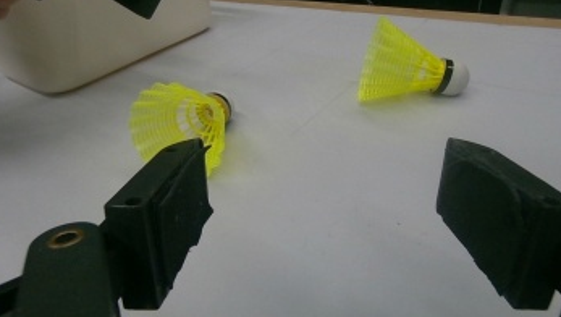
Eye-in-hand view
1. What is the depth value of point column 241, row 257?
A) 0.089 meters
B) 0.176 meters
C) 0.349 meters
B) 0.176 meters
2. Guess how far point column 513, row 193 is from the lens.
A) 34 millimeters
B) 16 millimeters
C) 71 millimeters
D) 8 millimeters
C) 71 millimeters
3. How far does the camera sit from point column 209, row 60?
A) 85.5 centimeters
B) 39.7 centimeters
B) 39.7 centimeters
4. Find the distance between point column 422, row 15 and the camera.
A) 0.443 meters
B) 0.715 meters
A) 0.443 meters
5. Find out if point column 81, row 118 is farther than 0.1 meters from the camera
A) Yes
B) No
A) Yes
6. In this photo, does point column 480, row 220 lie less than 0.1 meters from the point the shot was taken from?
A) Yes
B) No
A) Yes
